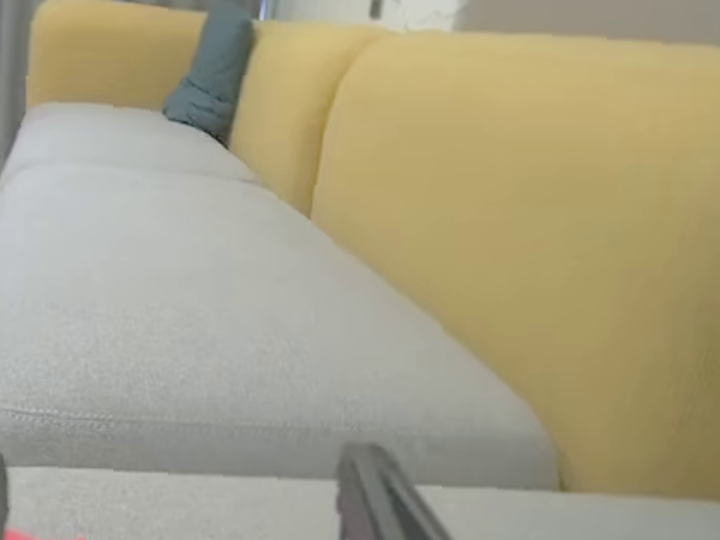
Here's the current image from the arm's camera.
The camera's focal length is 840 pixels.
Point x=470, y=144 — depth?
115.7 cm

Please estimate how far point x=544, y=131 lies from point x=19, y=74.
312.7 cm

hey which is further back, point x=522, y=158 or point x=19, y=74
Point x=19, y=74

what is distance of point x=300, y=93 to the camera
189.2 cm

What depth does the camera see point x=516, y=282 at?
99.0 cm

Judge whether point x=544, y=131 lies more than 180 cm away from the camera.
No

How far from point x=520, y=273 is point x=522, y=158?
13.5 cm

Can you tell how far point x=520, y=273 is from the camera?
98.7 cm

